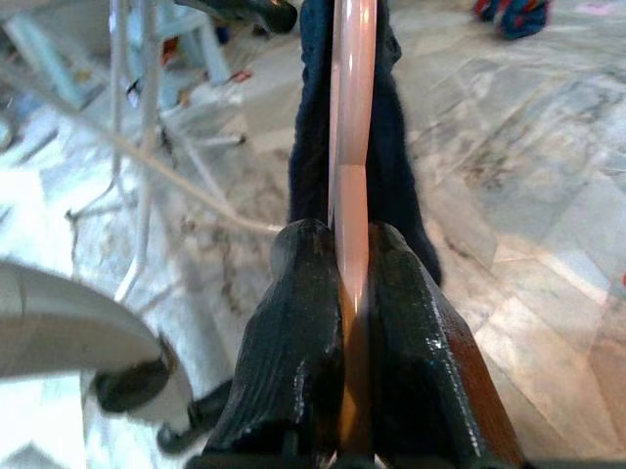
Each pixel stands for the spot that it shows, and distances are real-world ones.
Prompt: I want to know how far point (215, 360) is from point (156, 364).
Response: Approx. 15.7 inches.

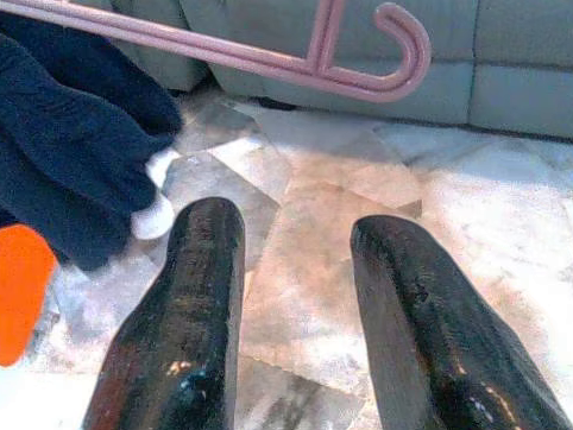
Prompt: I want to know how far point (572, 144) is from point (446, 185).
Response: Approx. 11.9 inches.

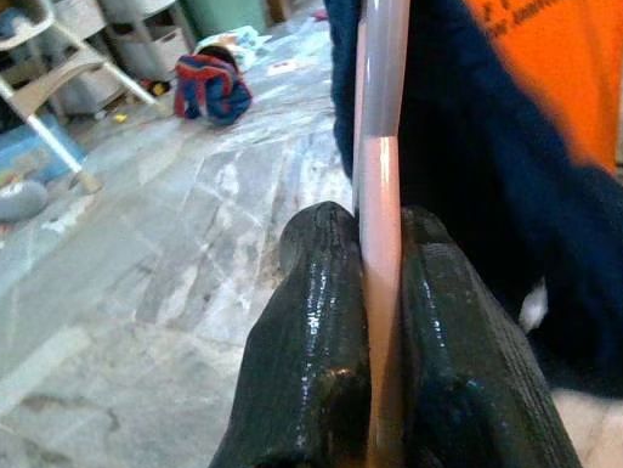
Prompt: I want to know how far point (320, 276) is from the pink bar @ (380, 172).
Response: Approx. 0.9 inches.

